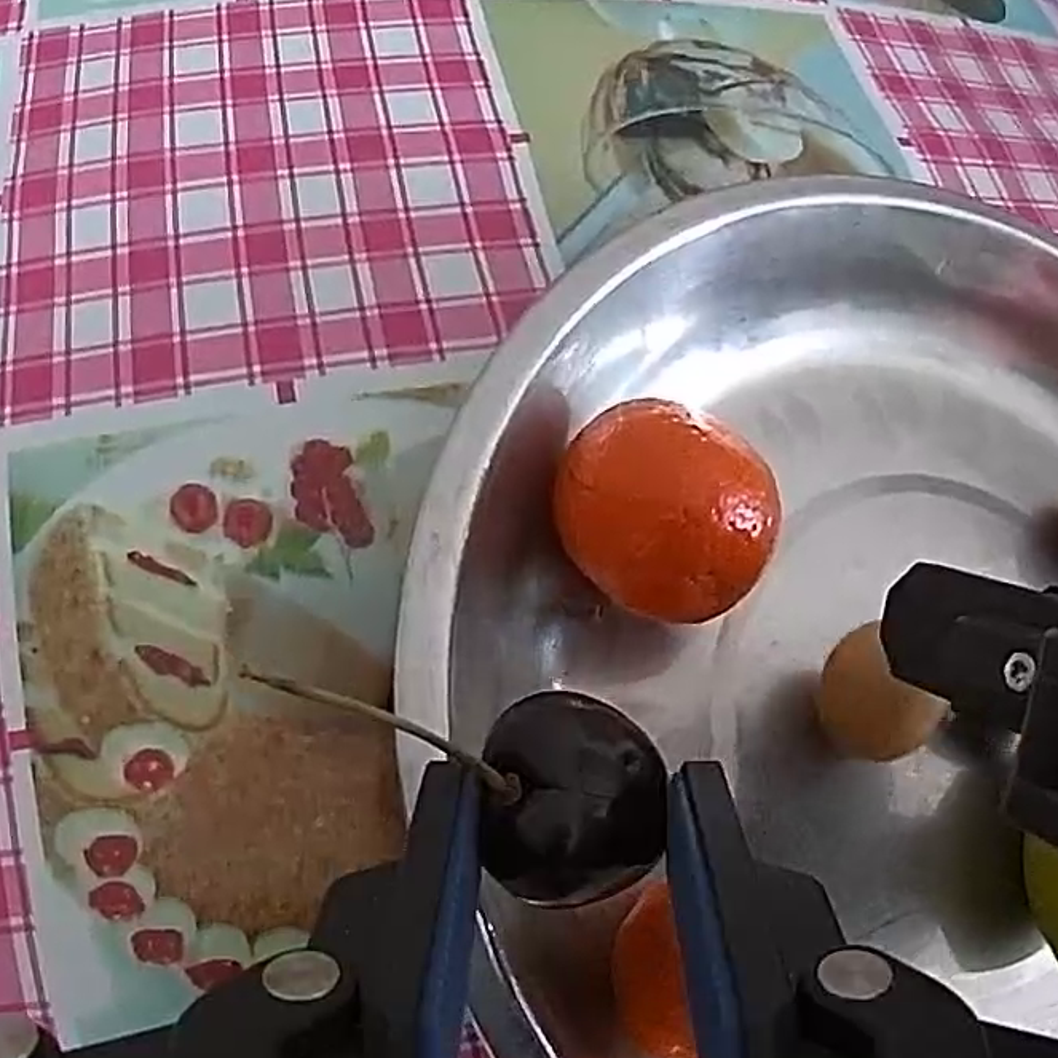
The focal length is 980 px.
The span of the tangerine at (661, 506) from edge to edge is 3.9cm.
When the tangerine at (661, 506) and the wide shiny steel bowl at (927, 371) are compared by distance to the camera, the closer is the tangerine.
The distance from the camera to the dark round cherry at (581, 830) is 11.4cm.
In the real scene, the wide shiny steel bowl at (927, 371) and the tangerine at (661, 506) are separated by 10.2cm, point to point.
